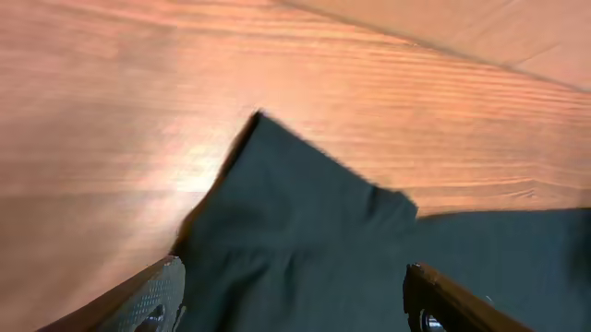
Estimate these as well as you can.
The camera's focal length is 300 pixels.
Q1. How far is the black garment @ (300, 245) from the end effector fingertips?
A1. 5.8 in.

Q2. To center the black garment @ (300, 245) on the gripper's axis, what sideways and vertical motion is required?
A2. Right by 0.2 in / down by 3.6 in.

